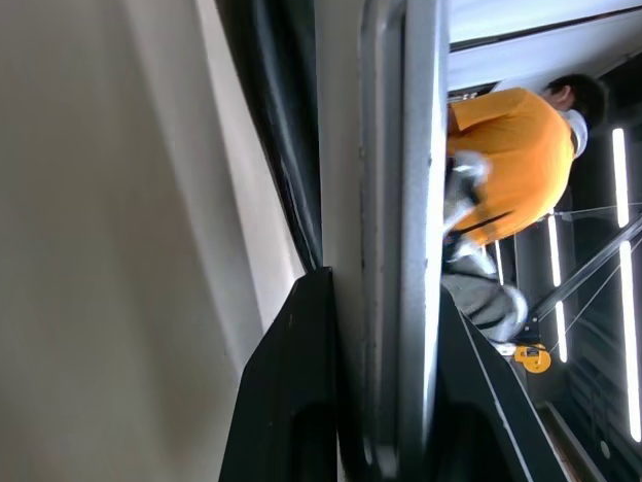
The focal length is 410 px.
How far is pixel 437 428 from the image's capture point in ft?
0.20

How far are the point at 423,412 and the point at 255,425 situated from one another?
0.96 inches

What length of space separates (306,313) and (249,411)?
0.02 metres

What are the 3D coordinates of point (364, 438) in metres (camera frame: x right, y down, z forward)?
(0.007, 0.030, 0.062)

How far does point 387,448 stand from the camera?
0.198 feet

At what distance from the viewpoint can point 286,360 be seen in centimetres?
6.5

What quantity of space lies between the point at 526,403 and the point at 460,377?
0.038ft

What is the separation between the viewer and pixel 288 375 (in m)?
0.06

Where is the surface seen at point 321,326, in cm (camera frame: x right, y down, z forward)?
(0.0, 1.5, 6.9)

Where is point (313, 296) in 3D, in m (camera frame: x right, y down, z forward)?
(-0.001, 0.010, 0.076)

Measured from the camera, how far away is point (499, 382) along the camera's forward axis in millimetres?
64

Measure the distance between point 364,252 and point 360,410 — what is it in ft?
0.08

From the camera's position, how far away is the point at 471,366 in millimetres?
63

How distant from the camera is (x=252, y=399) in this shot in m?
0.06

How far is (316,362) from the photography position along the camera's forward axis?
0.06m

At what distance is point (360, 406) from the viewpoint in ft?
0.20
